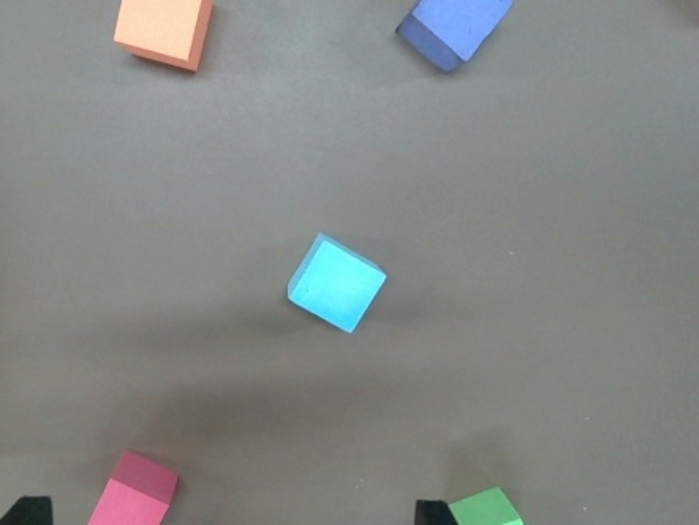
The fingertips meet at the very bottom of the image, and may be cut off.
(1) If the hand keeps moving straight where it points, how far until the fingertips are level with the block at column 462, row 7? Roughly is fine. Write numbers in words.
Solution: three hundred thirty-five millimetres
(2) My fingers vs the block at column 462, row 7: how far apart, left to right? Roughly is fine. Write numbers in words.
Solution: right one hundred fifty-six millimetres
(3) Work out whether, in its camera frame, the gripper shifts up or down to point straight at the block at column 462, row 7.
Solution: up
